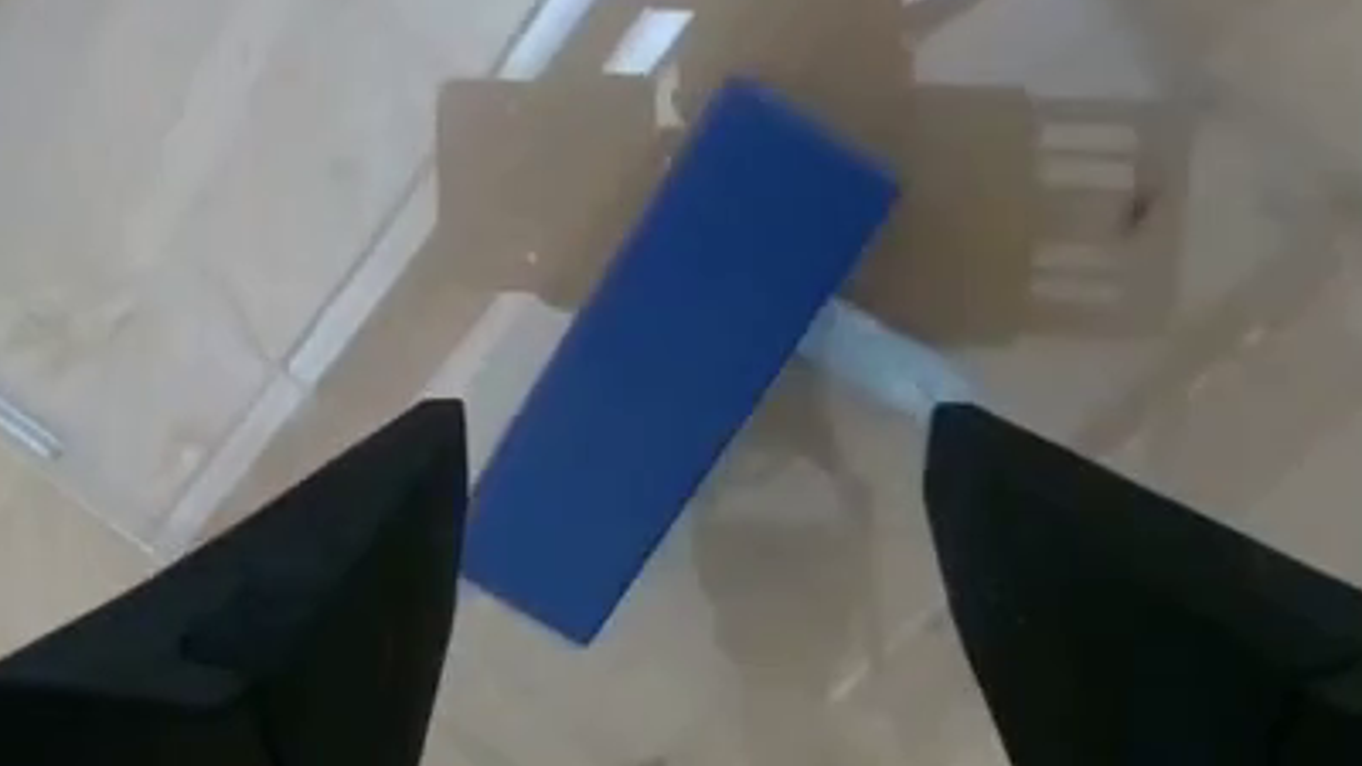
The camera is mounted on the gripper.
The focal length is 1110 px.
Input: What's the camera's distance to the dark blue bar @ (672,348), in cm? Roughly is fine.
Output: 13 cm
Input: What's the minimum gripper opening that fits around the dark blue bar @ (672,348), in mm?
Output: 24 mm
